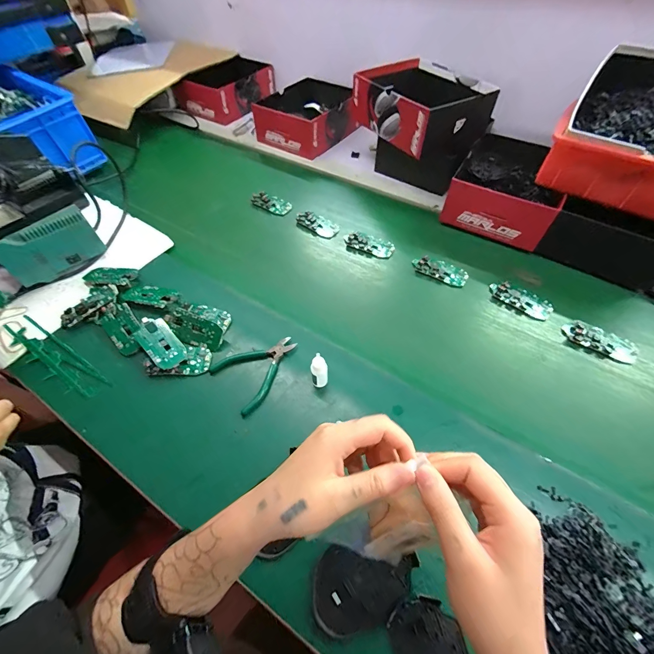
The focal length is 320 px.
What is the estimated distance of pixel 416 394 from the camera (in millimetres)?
457

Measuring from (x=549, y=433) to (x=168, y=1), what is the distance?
62.59 inches

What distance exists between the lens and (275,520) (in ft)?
0.752

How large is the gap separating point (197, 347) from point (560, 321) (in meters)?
0.580

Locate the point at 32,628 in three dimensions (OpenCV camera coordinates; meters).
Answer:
(-0.237, 0.242, 0.258)

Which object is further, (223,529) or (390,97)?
(390,97)

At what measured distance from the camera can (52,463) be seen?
593 mm

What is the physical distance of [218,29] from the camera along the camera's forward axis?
108.4cm

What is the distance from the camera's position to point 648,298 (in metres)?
0.550

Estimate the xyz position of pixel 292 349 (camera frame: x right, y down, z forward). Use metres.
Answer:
(-0.052, 0.034, 0.490)

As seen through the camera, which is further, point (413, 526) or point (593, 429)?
point (593, 429)

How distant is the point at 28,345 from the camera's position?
0.507 m

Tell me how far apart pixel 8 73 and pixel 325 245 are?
0.907 metres

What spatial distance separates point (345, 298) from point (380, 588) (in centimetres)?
39.9

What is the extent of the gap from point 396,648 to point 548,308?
0.507m

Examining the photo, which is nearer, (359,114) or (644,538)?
(644,538)

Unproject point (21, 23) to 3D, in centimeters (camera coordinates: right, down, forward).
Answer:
(-70.1, -69.6, 73.7)

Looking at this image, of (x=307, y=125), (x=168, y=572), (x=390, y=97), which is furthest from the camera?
(x=307, y=125)

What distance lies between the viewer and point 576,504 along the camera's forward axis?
0.368 metres

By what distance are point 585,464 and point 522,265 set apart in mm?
358

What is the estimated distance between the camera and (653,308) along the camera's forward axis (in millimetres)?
539

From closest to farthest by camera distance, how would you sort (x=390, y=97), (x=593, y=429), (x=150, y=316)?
1. (x=593, y=429)
2. (x=150, y=316)
3. (x=390, y=97)

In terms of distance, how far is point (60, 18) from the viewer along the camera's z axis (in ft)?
2.502
